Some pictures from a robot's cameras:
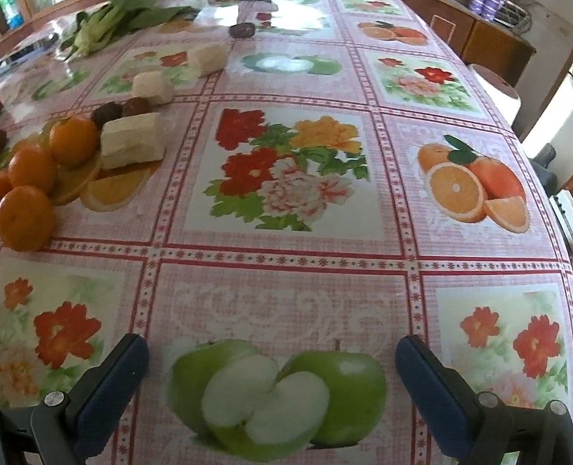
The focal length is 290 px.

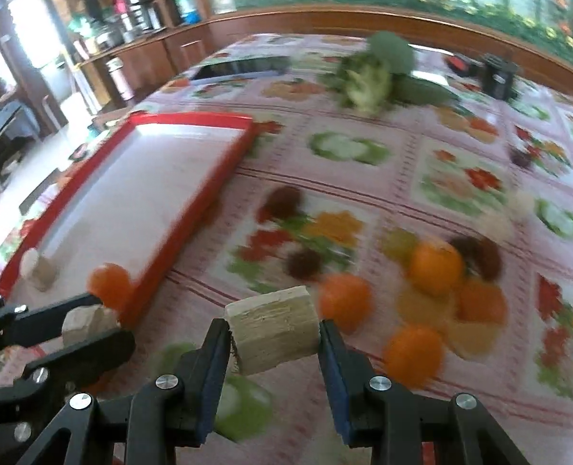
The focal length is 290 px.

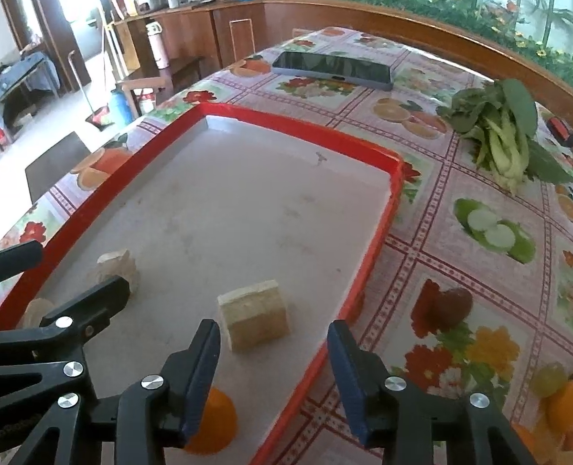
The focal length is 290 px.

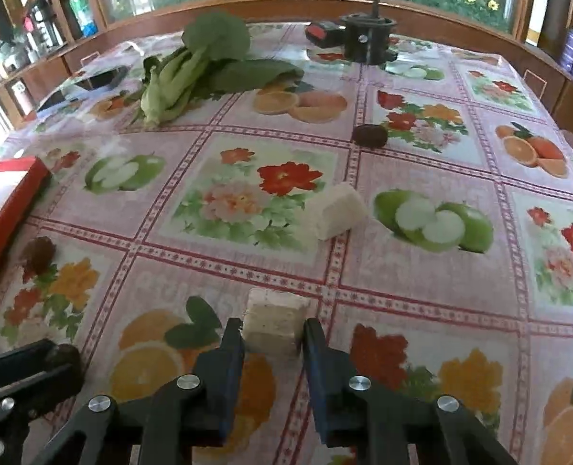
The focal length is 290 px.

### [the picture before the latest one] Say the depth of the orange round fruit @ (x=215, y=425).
around 10.7 centimetres

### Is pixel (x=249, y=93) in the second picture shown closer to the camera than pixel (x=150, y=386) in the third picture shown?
nope

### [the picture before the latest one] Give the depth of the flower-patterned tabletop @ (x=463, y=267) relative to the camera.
around 18.2 centimetres

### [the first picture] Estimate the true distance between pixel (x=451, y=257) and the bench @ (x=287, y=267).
around 8.5 centimetres

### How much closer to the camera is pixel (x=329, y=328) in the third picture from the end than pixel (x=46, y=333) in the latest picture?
2.7 centimetres

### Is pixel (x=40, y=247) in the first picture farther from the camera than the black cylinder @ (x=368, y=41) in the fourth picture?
nope

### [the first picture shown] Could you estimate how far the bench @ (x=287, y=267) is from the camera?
around 12.9 centimetres

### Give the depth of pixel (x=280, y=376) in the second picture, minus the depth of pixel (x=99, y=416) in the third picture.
10.5 centimetres

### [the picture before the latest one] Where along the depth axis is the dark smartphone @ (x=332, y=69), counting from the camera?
around 35.3 centimetres

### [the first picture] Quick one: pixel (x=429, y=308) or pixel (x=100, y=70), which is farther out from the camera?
pixel (x=100, y=70)

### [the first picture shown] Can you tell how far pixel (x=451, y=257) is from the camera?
around 13.5 centimetres

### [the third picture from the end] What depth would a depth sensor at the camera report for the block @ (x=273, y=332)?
around 10.9 centimetres

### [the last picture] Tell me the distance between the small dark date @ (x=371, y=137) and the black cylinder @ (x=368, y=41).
around 18.5 centimetres

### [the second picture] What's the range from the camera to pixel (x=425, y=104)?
around 32.3 centimetres

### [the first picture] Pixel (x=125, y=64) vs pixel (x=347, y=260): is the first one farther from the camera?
yep

